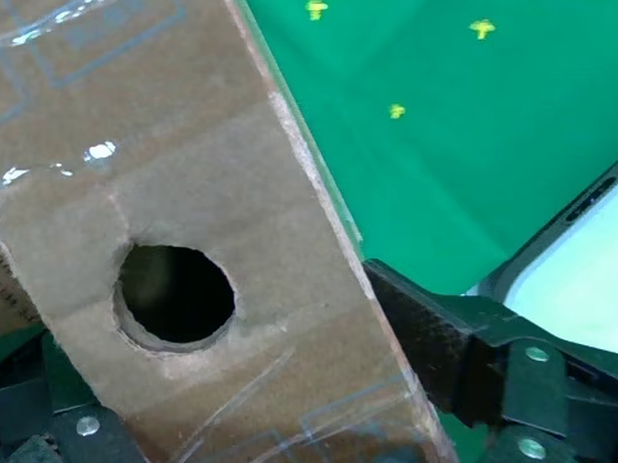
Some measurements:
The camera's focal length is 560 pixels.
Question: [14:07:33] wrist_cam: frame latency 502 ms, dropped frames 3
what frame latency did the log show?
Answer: the log shows a frame latency of 502 ms.

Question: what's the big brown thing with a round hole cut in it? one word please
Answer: box

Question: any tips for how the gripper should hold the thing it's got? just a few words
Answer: grip the sides gently, don't crush it

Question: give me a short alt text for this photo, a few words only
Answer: gripper holding a cardboard box over green

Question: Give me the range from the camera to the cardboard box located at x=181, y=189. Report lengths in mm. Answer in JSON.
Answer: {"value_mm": 84}

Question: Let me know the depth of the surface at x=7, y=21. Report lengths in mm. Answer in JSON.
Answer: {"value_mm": 74}

